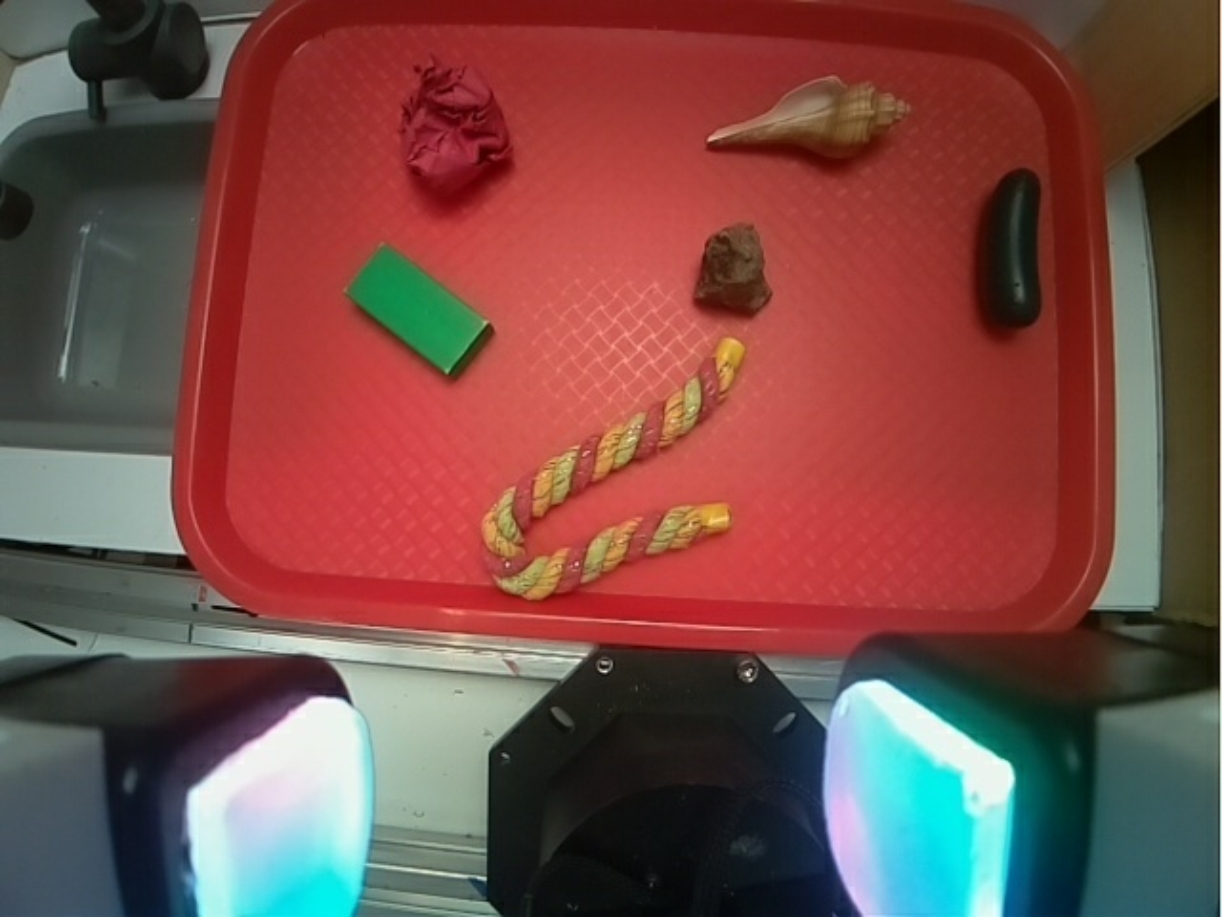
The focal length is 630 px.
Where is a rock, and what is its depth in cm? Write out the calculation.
Pixel: (732, 270)
Opposite edges: (703, 259), (764, 273)
Apparent size = sqrt((764 - 703)**2 + (273 - 259)**2) = 63 px
Actual size ~ 2.6 cm
Depth = focal length * actual size / apparent size = 630 * 2.6 / 63 = 26.0 cm
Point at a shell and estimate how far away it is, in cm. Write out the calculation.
Pixel: (816, 119)
Opposite edges: (805, 149), (811, 80)
Apparent size = sqrt((811 - 805)**2 + (149 - 80)**2) = 69 px
Actual size ~ 3.0 cm
Depth = focal length * actual size / apparent size = 630 * 3.0 / 69 = 27.4 cm
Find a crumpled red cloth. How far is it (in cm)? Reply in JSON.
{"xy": [453, 127], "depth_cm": 26.3}
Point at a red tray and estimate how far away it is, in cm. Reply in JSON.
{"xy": [898, 537], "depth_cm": 27.5}
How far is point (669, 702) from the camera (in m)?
0.258
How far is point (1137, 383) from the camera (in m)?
0.284
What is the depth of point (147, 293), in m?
0.292
